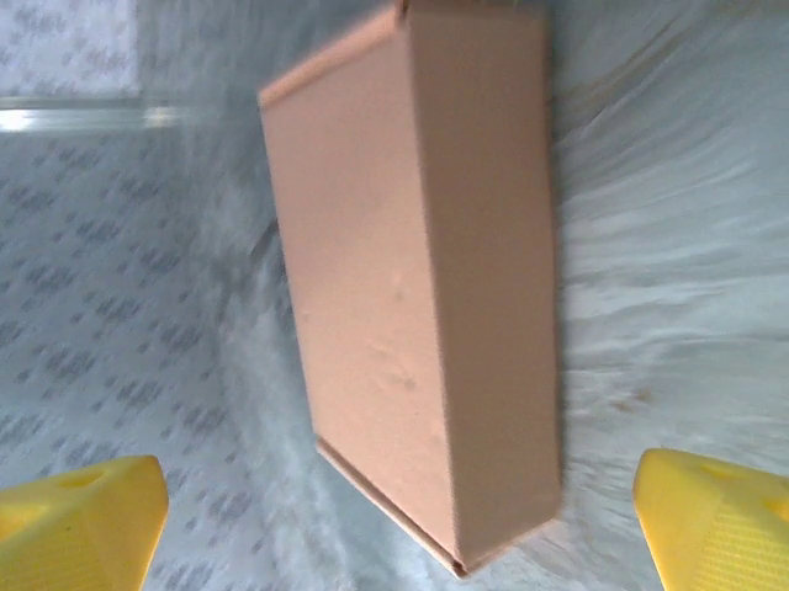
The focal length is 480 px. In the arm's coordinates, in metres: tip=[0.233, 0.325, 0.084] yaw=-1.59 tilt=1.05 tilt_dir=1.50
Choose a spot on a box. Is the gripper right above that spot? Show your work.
Box: at (409, 132)
Going straight down, the gripper lands at: (624, 377)
Error right in the image ≈ -0.035 m
Error up in the image ≈ 0.060 m
Image right, in the arm's axes = (cos(yaw), sin(yaw)) = (cos(-1.59), sin(-1.59)) = (-0.019, -1.000)
Image up, in the arm's axes = (-sin(yaw), cos(yaw)) = (1.000, -0.019)
Move = error right × image right + error up × image up = -0.035 × (-0.019, -1.000) + 0.060 × (1.000, -0.019) = (0.061, 0.034) m
New position = tip + move = (0.233, 0.325) + (0.061, 0.034) = (0.294, 0.359) m
Distance to move = √(0.061² + 0.034²) = 0.070 m
Lined up (within 0.02 m)? 0.070 ≥ 0.02, so no
